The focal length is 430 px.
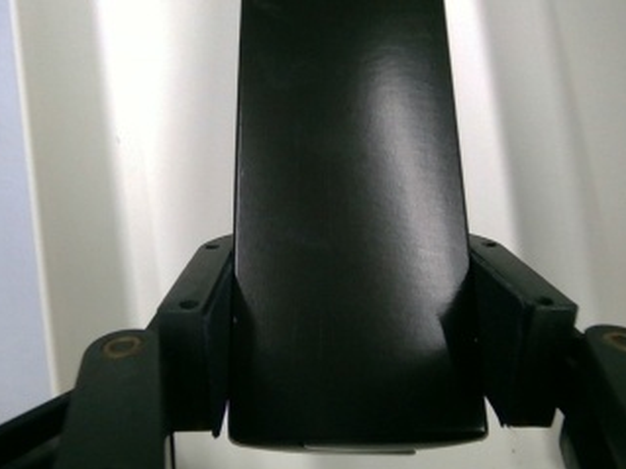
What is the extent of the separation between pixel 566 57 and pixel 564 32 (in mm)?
10

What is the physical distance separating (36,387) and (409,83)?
6.62 inches

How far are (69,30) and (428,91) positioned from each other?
13.9 centimetres

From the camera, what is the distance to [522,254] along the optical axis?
174 millimetres

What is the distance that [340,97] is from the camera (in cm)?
9.5

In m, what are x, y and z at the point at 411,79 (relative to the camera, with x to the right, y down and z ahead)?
(0.022, -0.035, 0.096)

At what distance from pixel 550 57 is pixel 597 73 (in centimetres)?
2.1

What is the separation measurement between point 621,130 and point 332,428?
17.7 centimetres

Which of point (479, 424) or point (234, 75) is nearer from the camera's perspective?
point (479, 424)

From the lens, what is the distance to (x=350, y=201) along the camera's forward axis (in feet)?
0.29

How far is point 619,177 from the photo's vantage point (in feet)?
0.58

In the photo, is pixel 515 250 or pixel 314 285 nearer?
pixel 314 285

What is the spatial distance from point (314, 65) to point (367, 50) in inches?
0.51

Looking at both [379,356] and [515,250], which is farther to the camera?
[515,250]

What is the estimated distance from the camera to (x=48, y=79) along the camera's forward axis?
147 millimetres

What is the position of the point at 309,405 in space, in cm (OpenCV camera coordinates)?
(-0.1, 3.2, 8.0)

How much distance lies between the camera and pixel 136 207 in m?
0.16

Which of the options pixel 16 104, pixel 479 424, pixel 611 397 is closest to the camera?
pixel 611 397

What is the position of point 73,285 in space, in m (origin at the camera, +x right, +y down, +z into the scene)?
(-0.085, 0.018, 0.150)

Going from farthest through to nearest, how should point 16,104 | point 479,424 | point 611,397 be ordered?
1. point 16,104
2. point 479,424
3. point 611,397

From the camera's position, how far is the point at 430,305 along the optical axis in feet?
0.28

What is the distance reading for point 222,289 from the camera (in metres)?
0.08

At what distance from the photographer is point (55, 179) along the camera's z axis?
147mm
